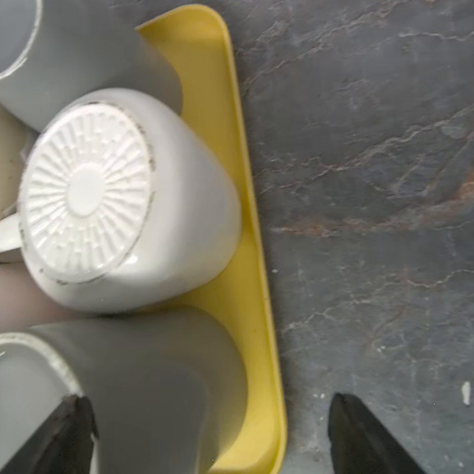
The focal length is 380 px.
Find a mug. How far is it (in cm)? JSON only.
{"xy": [49, 45], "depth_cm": 16.9}
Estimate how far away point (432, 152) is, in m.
0.184
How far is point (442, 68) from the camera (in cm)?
18.9
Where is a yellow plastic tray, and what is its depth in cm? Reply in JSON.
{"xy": [187, 34], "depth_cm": 25.0}
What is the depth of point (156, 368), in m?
0.142
